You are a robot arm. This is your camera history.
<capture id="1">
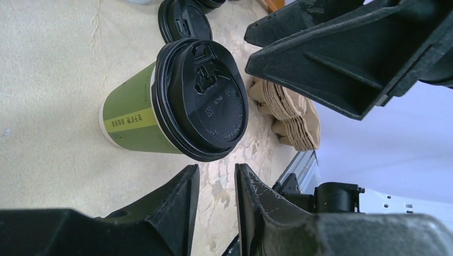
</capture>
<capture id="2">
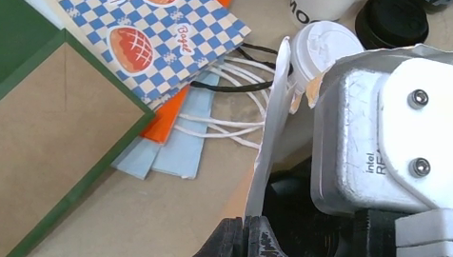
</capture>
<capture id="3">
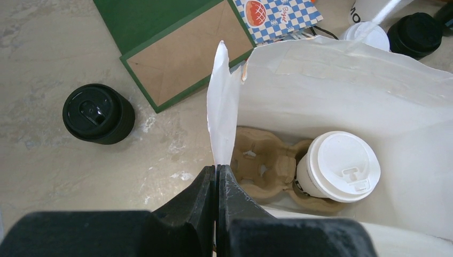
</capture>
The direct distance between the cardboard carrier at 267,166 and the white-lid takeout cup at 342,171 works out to eleven centimetres.
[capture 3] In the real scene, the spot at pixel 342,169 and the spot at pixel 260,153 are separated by twelve centimetres, point to point.
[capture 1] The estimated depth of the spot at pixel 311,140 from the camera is forty-six centimetres.
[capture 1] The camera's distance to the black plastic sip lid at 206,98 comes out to sixteen centimetres.
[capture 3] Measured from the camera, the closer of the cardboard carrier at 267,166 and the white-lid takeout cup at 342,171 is the white-lid takeout cup.
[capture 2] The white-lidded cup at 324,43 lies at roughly forty-five centimetres from the camera.
